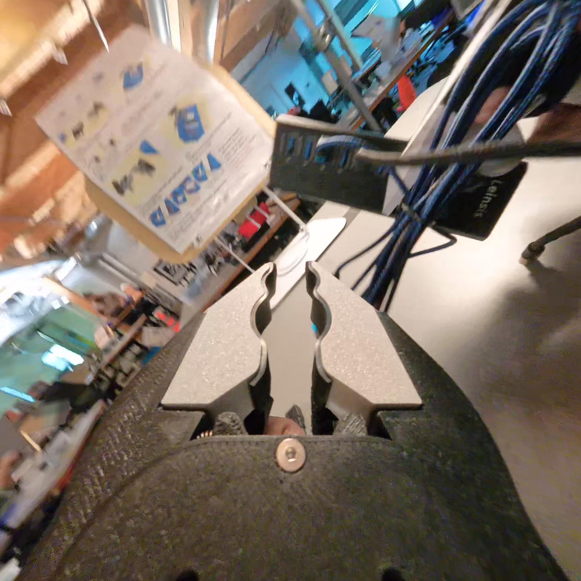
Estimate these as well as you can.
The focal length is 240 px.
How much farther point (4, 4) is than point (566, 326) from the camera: 76.2 inches.
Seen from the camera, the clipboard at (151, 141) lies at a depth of 17.2 inches.
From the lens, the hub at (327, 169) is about 7.2 inches away.
